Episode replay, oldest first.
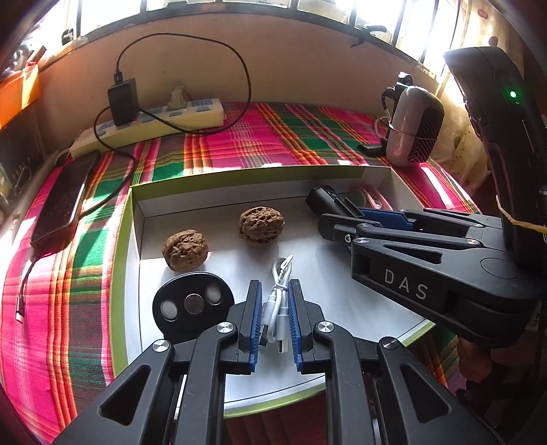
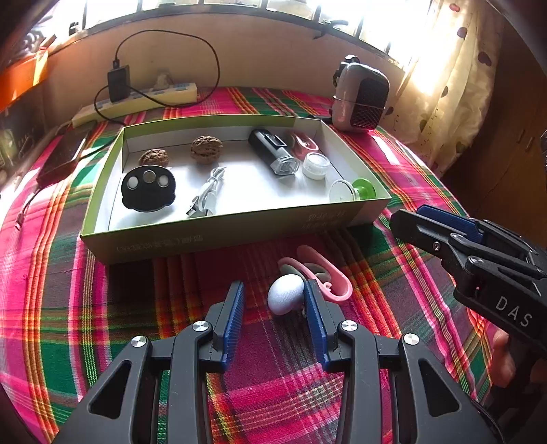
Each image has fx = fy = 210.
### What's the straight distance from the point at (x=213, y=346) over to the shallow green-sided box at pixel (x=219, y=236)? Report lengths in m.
About 0.074 metres, straight-line.

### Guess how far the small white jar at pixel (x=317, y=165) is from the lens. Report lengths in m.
0.201 metres from the camera.

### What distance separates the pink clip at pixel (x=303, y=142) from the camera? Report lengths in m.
Roughly 0.230 metres.

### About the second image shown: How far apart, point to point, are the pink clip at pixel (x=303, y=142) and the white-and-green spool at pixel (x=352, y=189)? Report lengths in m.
Estimated: 0.104 metres.

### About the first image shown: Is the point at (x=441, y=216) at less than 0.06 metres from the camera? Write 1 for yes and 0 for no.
0

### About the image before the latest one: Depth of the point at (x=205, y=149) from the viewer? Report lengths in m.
I'd say 0.227 metres.

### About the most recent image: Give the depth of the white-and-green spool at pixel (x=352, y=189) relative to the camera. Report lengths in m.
Its depth is about 0.160 metres.

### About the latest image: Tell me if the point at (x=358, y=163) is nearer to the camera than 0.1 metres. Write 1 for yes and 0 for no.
0

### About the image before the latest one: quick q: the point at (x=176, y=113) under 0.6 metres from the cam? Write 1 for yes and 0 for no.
1

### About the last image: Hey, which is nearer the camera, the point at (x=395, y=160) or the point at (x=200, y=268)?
The point at (x=200, y=268) is closer to the camera.

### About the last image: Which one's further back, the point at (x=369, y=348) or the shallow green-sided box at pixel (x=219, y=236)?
It's the shallow green-sided box at pixel (x=219, y=236).

